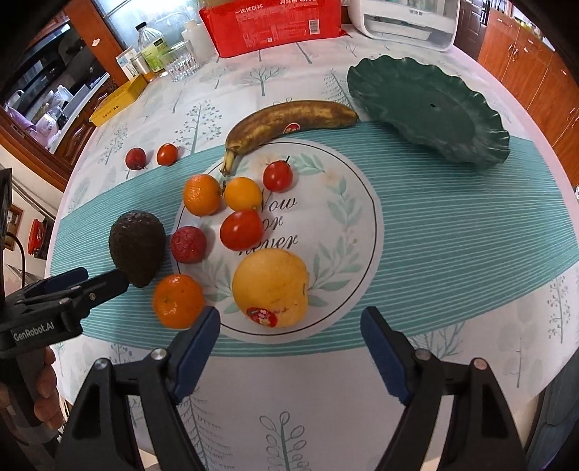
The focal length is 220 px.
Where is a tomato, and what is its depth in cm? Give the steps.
Pixel: (242, 228)
Endpoints: (219, 235), (262, 225)
Size in the image = √((262 - 219)² + (235 - 225)²) = 44 px
Actual size ≈ 3.6 cm
Depth = focal length × actual size / size in the image = 220 × 3.6 / 44 = 18.0 cm
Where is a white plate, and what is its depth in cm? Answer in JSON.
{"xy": [328, 220], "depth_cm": 18.7}
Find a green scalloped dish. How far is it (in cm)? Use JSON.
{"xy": [429, 105], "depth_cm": 20.6}
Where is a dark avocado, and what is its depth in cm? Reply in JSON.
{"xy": [137, 234], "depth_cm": 16.0}
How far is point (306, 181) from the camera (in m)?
0.203
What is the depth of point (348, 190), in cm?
19.3
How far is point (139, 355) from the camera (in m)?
0.174
